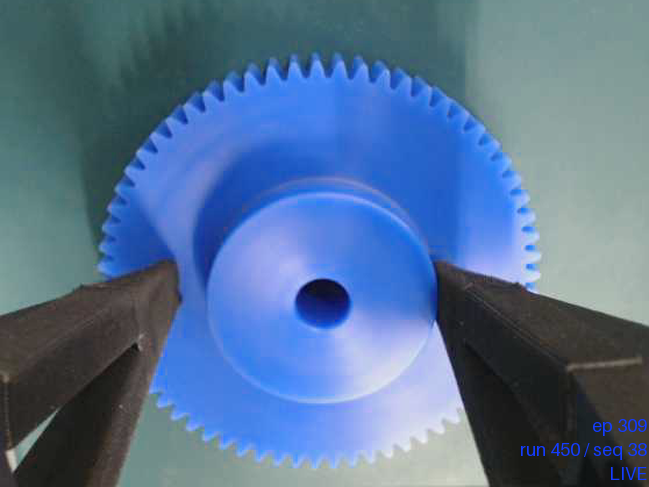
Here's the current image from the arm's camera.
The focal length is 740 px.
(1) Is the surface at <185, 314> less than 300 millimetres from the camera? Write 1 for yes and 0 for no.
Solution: 1
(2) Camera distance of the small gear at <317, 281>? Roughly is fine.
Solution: About 173 millimetres from the camera.
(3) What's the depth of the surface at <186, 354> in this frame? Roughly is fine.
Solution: About 175 millimetres from the camera.
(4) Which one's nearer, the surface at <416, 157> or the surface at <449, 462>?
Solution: The surface at <416, 157> is nearer the lens.
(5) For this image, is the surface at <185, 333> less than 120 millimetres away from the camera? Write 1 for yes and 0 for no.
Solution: 0
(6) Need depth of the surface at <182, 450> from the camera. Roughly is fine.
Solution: The depth is 207 millimetres.
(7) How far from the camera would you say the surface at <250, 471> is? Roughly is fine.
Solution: The depth is 211 millimetres.
